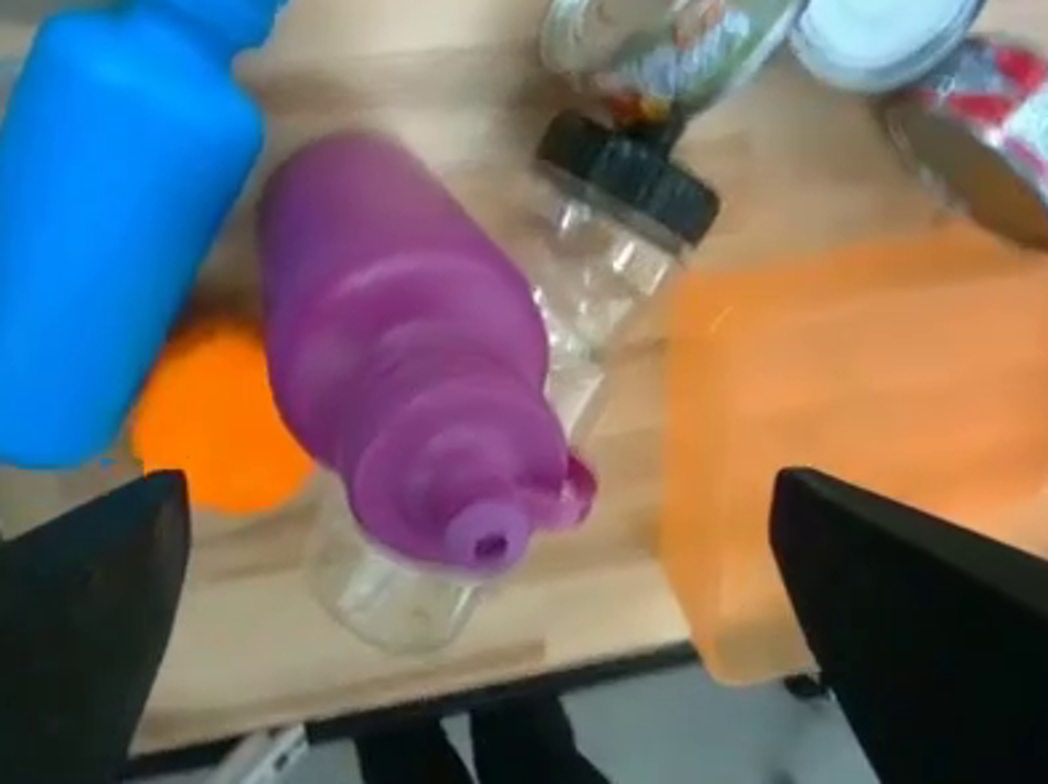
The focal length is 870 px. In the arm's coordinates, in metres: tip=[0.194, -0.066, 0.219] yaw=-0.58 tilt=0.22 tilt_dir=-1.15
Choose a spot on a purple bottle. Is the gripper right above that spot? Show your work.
Purple bottle: at (414, 382)
Going straight down, the gripper lands at: (318, 118)
Gap right in the picture ~ 0.003 m
Gap up in the picture ~ -0.018 m
Picture right, in the arm's axes = (cos(yaw), sin(yaw)) = (cos(-0.58), sin(-0.58)) = (0.836, -0.548)
Picture up, in the arm's axes = (-sin(yaw), cos(yaw)) = (0.548, 0.836)
Move = gap right * picture right + gap up * picture up = 0.003 * (0.836, -0.548) + (-0.018) * (0.548, 0.836) = (-0.007, -0.017) m
New position = tip + move = (0.194, -0.066) + (-0.007, -0.017) = (0.187, -0.083) m
Distance to move = sqrt((-0.007)**2 + (-0.017)**2) = 0.018 m
Lined up (within 0.02 m)? 0.018 < 0.02, so yes
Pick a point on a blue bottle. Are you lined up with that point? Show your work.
Blue bottle: at (81, 209)
Going straight down, the gripper lands at: (318, 118)
Gap right in the picture ~ -0.075 m
Gap up in the picture ~ -0.010 m
Picture right, in the arm's axes = (cos(yaw), sin(yaw)) = (cos(-0.58), sin(-0.58)) = (0.836, -0.548)
Picture up, in the arm's axes = (-sin(yaw), cos(yaw)) = (0.548, 0.836)
Move = gap right * picture right + gap up * picture up = -0.075 * (0.836, -0.548) + (-0.010) * (0.548, 0.836) = (-0.068, 0.033) m
New position = tip + move = (0.194, -0.066) + (-0.068, 0.033) = (0.126, -0.033) m
Distance to move = sqrt((-0.068)**2 + 0.033**2) = 0.076 m
Lined up (within 0.02 m)? 0.076 >= 0.02, so no
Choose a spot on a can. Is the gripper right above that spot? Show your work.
Can: at (1014, 129)
Going straight down, the gripper lands at: (318, 118)
Gap right in the picture ~ 0.234 m
Gap up in the picture ~ 0.002 m
Picture right, in the arm's axes = (cos(yaw), sin(yaw)) = (cos(-0.58), sin(-0.58)) = (0.836, -0.548)
Picture up, in the arm's axes = (-sin(yaw), cos(yaw)) = (0.548, 0.836)
Move = gap right * picture right + gap up * picture up = 0.234 * (0.836, -0.548) + 0.002 * (0.548, 0.836) = (0.197, -0.127) m
New position = tip + move = (0.194, -0.066) + (0.197, -0.127) = (0.391, -0.193) m
Distance to move = sqrt(0.197**2 + (-0.127)**2) = 0.234 m
Lined up (within 0.02 m)? 0.234 >= 0.02, so no
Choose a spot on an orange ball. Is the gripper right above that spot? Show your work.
Orange ball: at (214, 417)
Going straight down, the gripper lands at: (318, 118)
Gap right in the picture ~ -0.045 m
Gap up in the picture ~ -0.090 m
Picture right, in the arm's axes = (cos(yaw), sin(yaw)) = (cos(-0.58), sin(-0.58)) = (0.836, -0.548)
Picture up, in the arm's axes = (-sin(yaw), cos(yaw)) = (0.548, 0.836)
Move = gap right * picture right + gap up * picture up = -0.045 * (0.836, -0.548) + (-0.090) * (0.548, 0.836) = (-0.087, -0.051) m
New position = tip + move = (0.194, -0.066) + (-0.087, -0.051) = (0.107, -0.117) m
Distance to move = sqrt((-0.087)**2 + (-0.051)**2) = 0.101 m
Lined up (within 0.02 m)? 0.101 >= 0.02, so no
